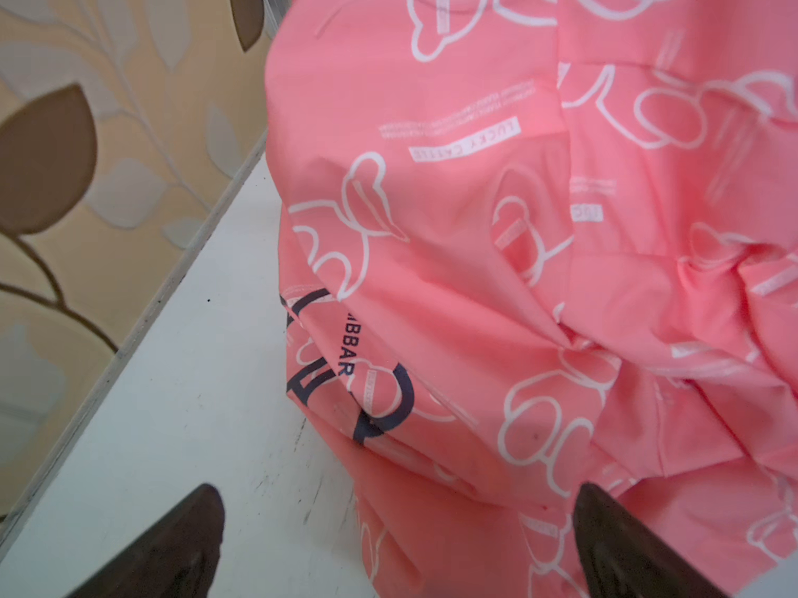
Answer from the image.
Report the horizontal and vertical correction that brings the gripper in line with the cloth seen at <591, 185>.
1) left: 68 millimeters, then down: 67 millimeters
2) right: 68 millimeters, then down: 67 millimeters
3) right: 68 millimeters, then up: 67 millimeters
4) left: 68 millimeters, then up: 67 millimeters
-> 3
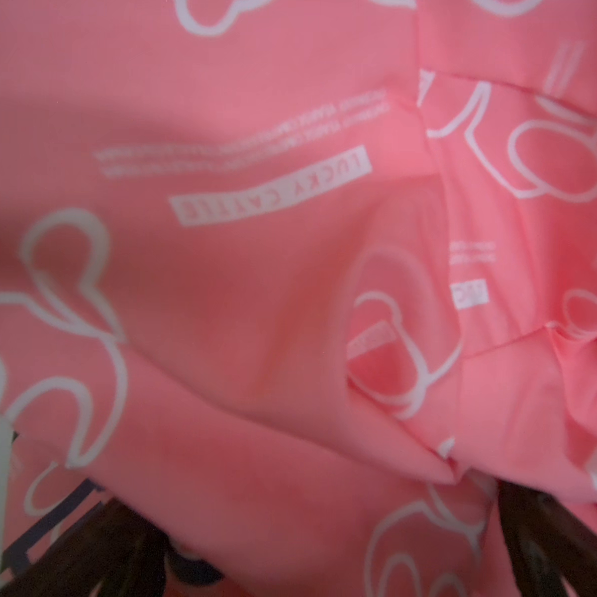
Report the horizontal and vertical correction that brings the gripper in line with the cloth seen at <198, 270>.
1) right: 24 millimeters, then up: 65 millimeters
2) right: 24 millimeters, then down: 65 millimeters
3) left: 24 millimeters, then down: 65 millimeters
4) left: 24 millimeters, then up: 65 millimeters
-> 4
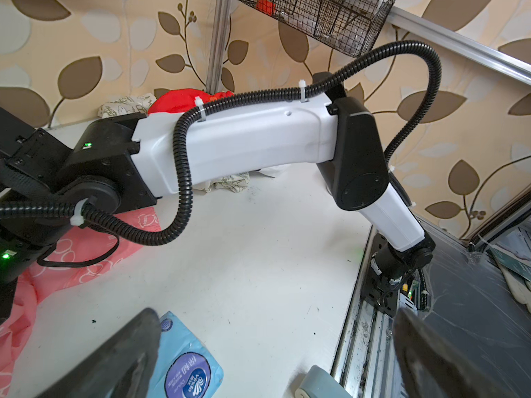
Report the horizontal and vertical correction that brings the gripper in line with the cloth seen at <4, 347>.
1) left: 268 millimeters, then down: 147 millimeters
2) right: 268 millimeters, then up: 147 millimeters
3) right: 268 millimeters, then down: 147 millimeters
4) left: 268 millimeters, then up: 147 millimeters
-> 1
